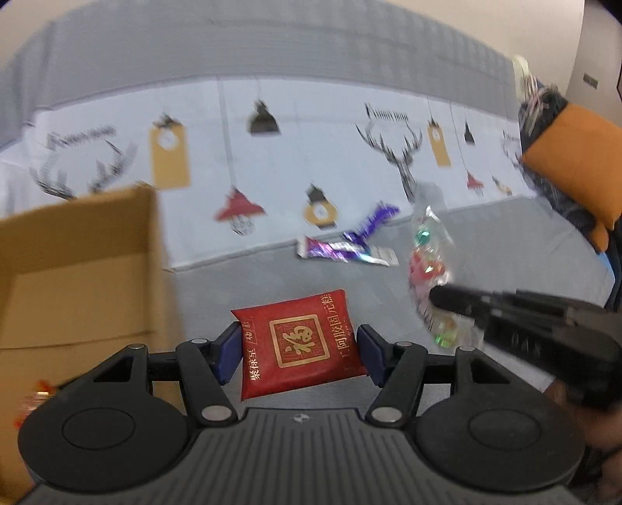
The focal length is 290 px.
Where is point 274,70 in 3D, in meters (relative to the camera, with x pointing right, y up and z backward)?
(-0.056, 0.357, -0.456)

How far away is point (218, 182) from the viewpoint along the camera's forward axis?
0.431 meters

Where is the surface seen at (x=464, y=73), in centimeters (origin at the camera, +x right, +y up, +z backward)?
(47.8, 55.9, -63.0)

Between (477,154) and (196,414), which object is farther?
(477,154)

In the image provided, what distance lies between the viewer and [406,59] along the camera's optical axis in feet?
1.822

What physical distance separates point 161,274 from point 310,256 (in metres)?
0.242

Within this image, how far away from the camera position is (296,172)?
481 mm

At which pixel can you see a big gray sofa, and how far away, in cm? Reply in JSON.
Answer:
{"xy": [272, 51], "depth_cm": 44.5}

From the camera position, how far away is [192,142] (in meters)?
0.414

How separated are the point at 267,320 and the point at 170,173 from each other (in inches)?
14.28

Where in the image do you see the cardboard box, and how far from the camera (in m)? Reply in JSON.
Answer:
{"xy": [78, 268], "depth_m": 0.309}

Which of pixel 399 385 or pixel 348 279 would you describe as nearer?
pixel 399 385

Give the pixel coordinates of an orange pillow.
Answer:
(579, 155)

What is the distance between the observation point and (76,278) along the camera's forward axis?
0.298 metres

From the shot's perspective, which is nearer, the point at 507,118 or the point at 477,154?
the point at 477,154

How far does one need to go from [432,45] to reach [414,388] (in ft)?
2.797

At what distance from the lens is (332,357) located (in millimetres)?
132

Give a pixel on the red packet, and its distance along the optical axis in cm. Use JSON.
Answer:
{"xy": [299, 346], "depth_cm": 13.4}

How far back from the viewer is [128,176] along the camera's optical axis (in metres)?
0.376

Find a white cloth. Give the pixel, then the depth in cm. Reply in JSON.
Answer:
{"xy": [296, 155], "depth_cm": 48.2}

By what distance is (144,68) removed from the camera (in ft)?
1.183

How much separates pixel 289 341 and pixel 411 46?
2.511 feet
